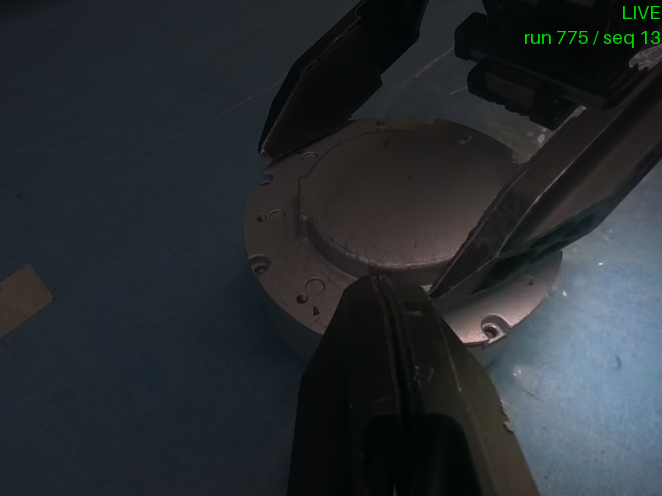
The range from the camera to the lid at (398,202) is 4.4in.
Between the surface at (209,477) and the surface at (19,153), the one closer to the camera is the surface at (209,477).
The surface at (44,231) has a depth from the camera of 6.8in.
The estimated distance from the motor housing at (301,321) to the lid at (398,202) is 1.7in.
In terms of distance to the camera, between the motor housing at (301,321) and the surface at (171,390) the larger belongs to the surface at (171,390).
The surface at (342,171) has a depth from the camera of 4.8in.
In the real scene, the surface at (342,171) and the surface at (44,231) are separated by 5.4in, point to point.
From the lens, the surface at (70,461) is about 4.6in away.
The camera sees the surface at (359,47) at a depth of 5.0in.
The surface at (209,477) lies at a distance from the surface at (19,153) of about 7.8in.
